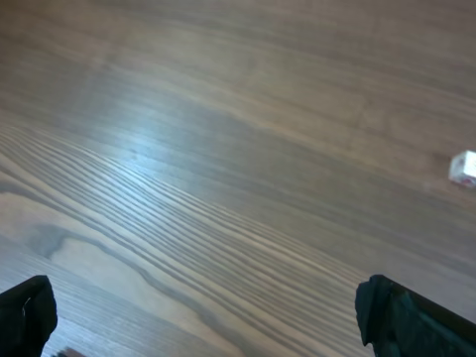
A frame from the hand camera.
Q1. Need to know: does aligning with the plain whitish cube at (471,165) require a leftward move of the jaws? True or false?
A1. false

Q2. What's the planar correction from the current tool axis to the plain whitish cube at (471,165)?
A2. 308 mm to the right, 78 mm down

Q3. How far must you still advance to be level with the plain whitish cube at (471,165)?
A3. 274 mm

